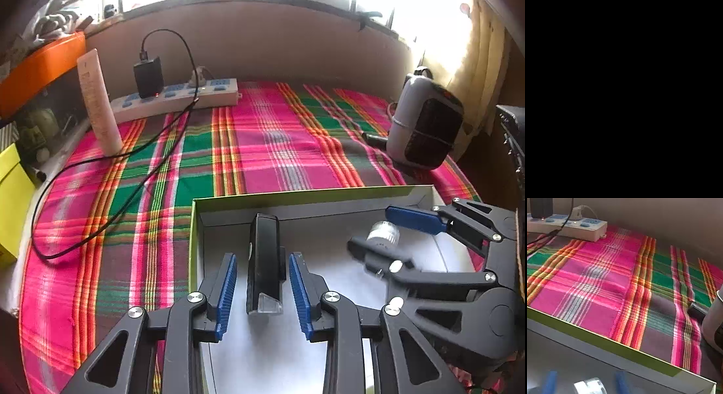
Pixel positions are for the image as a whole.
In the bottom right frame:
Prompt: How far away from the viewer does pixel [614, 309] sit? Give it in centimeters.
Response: About 19.0 centimeters.

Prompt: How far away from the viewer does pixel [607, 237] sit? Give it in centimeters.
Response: About 34.4 centimeters.

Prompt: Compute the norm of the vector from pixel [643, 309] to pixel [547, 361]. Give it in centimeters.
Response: About 12.4 centimeters.

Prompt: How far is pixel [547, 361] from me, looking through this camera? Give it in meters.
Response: About 0.124 meters.

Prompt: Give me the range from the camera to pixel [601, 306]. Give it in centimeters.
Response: About 18.8 centimeters.

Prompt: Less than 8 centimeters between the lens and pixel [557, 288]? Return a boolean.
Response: False

